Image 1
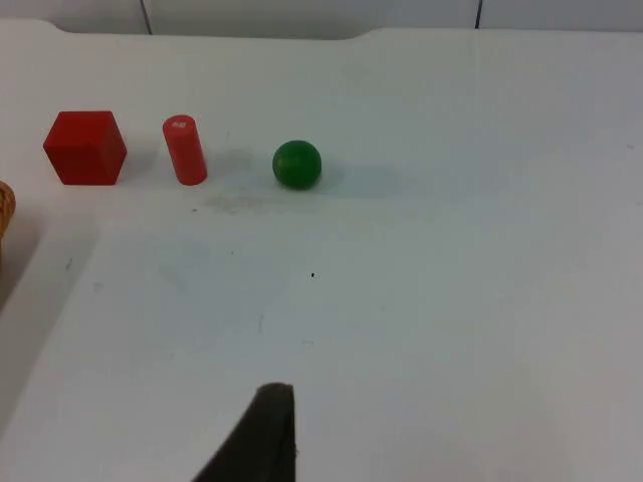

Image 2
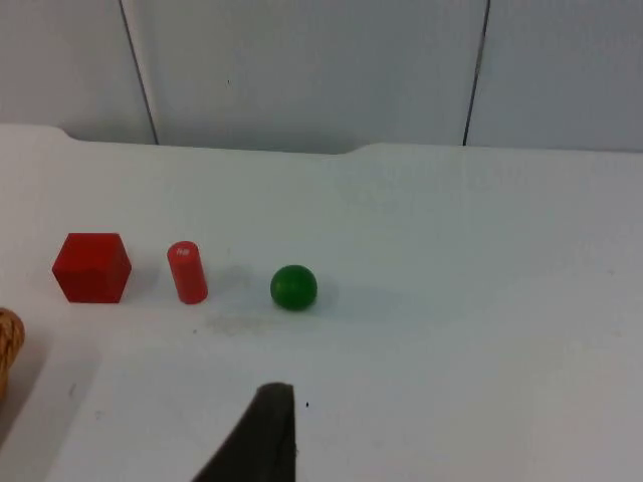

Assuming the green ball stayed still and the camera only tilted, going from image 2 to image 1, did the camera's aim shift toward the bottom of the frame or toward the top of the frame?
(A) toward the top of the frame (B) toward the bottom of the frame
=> B
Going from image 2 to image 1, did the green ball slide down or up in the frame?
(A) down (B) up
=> B
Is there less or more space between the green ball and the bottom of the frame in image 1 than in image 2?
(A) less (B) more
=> B
